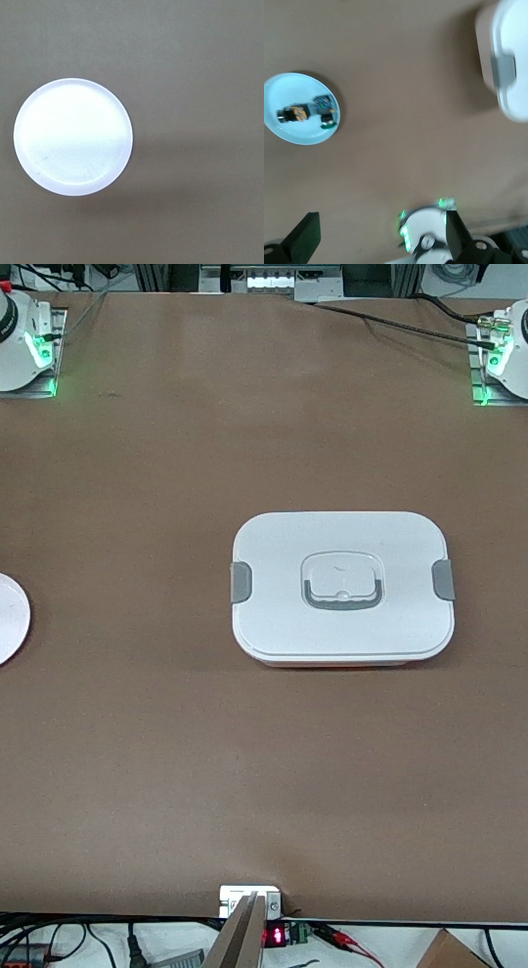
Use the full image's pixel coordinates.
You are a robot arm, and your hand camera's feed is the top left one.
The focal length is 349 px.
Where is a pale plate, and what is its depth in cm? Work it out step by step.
Position in the image: (74, 136)
Edges: (13, 137), (133, 137)
Size in pixels = 133 - 13 = 120 px
Actual size ≈ 18.7 cm
Distance from the camera = focal length * actual size / size in pixels = 349 * 18.7 / 120 = 54.4 cm
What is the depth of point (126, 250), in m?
0.59
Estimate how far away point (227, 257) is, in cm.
58.9
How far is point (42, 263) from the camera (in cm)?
59.0
